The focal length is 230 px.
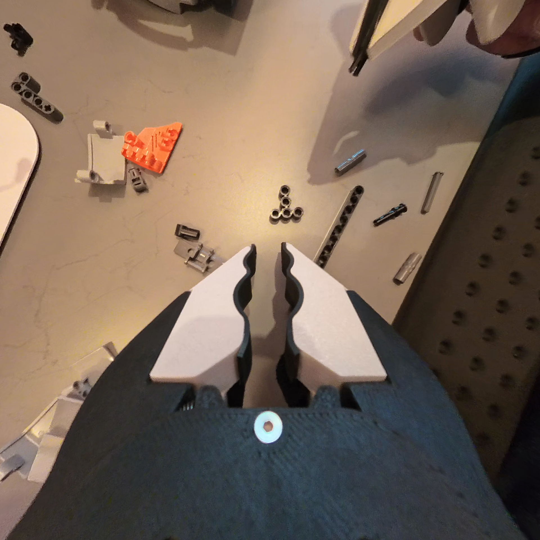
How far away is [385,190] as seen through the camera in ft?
0.561

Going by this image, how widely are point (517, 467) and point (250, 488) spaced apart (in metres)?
0.211

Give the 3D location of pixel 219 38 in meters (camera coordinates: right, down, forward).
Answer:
(-0.037, -0.170, 0.167)

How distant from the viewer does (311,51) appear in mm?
171

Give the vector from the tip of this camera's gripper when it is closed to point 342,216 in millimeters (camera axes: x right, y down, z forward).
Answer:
(52, -23, 11)

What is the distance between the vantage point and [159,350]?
7.0 centimetres

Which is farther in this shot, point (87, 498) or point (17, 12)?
point (17, 12)

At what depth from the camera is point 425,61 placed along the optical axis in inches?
6.92

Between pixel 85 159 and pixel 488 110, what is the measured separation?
0.996 feet

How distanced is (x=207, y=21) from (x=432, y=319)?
10.46 inches

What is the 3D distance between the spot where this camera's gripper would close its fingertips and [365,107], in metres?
0.131

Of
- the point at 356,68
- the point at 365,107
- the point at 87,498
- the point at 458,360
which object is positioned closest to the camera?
the point at 87,498

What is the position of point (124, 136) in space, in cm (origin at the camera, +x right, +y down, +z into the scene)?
(-9.6, -8.8, 14.9)

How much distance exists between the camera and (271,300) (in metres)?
0.163

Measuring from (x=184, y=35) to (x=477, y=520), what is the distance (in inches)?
10.49

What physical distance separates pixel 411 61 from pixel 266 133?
5.02 inches

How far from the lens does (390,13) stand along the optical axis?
8.5cm

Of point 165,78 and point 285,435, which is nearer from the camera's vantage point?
point 285,435

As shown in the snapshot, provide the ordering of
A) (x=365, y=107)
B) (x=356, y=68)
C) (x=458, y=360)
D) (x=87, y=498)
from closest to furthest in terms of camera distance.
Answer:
1. (x=87, y=498)
2. (x=356, y=68)
3. (x=458, y=360)
4. (x=365, y=107)

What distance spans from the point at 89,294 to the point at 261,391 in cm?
13.7

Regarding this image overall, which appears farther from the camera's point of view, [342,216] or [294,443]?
[342,216]

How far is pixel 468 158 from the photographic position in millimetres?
175

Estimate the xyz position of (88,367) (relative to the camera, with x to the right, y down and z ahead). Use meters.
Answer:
(-0.120, 0.065, 0.150)

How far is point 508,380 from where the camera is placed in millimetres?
150

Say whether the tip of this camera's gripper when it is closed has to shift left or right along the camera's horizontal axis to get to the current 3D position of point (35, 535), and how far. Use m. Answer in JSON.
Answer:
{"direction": "left", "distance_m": 0.040}

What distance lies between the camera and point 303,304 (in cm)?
8.7

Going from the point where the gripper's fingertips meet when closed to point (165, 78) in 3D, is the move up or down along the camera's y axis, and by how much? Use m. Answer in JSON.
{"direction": "up", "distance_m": 0.123}
